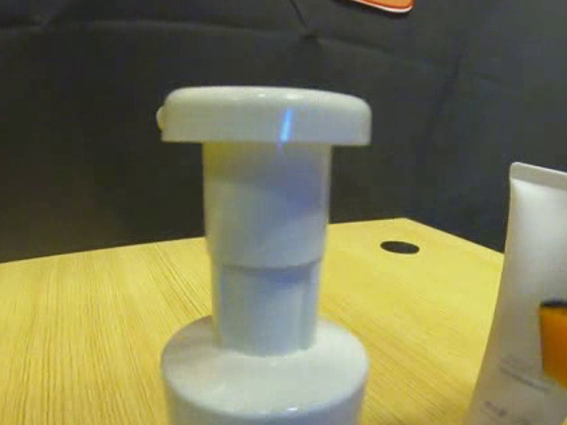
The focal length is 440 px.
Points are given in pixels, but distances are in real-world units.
What's the length of the vector from point <276, 220> to point <154, 90>? Roughly is fine. Don't use digits.

Forty-eight centimetres.

How far away does point <46, 40> sit from the point where this was shot? Roughly is fine. Don't use digits.

Forty-one centimetres.

Let me know the depth of point <274, 137>. Roughly is fine. Don't use digits.

Seven centimetres.

What's the range from the camera to point <154, 90>? Roughly is fine. Don't use digits.

Fifty centimetres.

I'd like to know which is nearer the camera: point <276, 220> or point <128, 2>.

Point <276, 220>.

